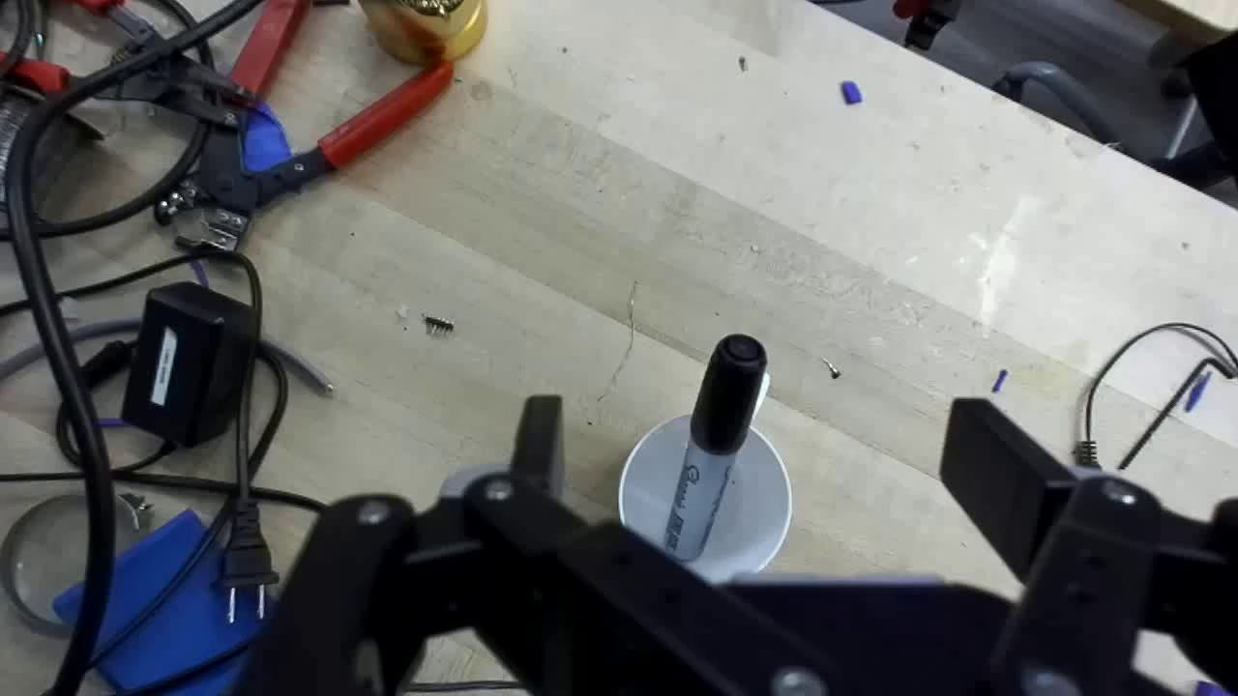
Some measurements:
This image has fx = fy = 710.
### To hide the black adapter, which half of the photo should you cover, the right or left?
Left

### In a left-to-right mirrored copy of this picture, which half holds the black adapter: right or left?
Right

